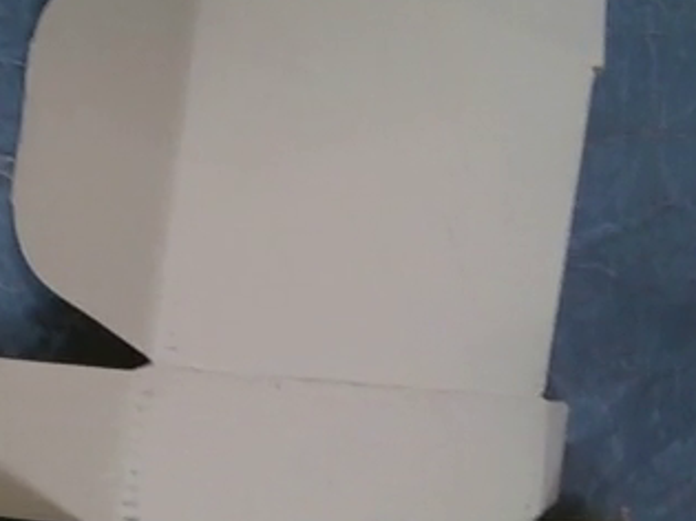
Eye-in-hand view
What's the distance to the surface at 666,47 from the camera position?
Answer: about 35.7 cm
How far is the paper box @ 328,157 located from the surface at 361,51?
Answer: about 2.8 cm
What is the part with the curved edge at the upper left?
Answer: A rounded cardboard flap
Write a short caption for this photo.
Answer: A pale cardboard piece with folds and a rounded flap lies opened out on a blue surface.
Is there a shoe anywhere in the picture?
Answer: No, there is no shoe in view.
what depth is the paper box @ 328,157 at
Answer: about 22.2 cm
